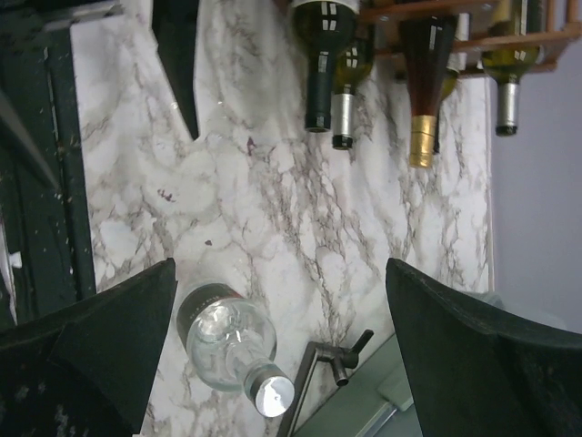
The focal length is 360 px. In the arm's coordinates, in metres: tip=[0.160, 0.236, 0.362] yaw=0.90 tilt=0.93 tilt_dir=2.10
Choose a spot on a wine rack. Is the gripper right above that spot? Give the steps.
Wine rack: pixel (385, 14)
Going straight down, the gripper lands at: (175, 233)
Error right in the image ≈ 0.209 m
Error up in the image ≈ 0.245 m
Image right, in the arm's axes = (cos(yaw), sin(yaw)) = (cos(0.90), sin(0.90)) = (0.622, 0.783)
Image up, in the arm's axes = (-sin(yaw), cos(yaw)) = (-0.783, 0.622)
Move = error right × image right + error up × image up = 0.209 × (0.622, 0.783) + 0.245 × (-0.783, 0.622) = (-0.062, 0.316) m
New position = tip + move = (0.160, 0.236) + (-0.062, 0.316) = (0.098, 0.552) m
Length of the move = √((-0.062)² + 0.316²) = 0.322 m
Lined up (within 0.02 m)? 0.322 ≥ 0.02, so no
